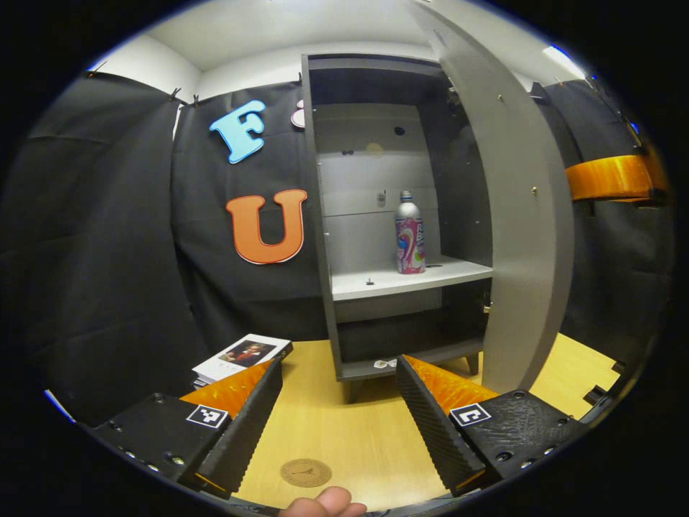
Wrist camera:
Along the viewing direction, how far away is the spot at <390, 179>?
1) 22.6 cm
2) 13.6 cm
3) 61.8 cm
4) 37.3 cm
3
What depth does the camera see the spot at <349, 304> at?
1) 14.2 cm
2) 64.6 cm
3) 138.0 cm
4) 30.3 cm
2
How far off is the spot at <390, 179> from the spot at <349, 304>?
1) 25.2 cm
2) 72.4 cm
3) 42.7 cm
3
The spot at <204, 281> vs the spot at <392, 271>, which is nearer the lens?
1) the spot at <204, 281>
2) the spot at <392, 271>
2
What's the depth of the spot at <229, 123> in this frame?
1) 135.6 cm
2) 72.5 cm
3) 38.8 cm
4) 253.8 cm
2
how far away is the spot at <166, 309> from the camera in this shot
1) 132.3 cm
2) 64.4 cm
2
